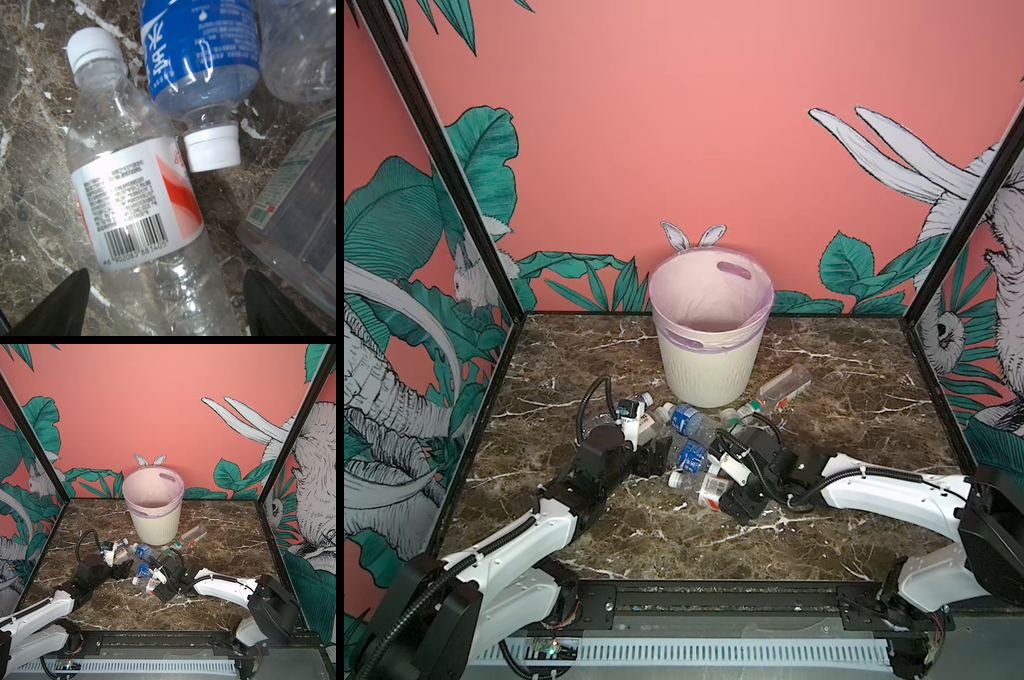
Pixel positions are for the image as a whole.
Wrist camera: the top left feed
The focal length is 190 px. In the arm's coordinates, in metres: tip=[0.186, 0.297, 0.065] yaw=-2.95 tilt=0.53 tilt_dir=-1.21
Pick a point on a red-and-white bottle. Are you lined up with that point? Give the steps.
Red-and-white bottle: pixel (136, 197)
Spot straight below the gripper: (162, 281)
Offset right in the image ≈ -0.010 m
Offset up in the image ≈ 0.040 m
Image right, in the arm's axes = (cos(yaw), sin(yaw)) = (cos(-2.95), sin(-2.95)) = (-0.982, -0.190)
Image up, in the arm's axes = (-sin(yaw), cos(yaw)) = (0.190, -0.982)
Move = offset right × image right + offset up × image up = -0.010 × (-0.982, -0.190) + 0.040 × (0.190, -0.982) = (0.017, -0.037) m
Target = tip + move = (0.186, 0.297) + (0.017, -0.037) = (0.203, 0.260) m
Distance to move = √(0.017² + (-0.037)²) = 0.041 m
Lined up (within 0.02 m)? 0.041 ≥ 0.02, so no
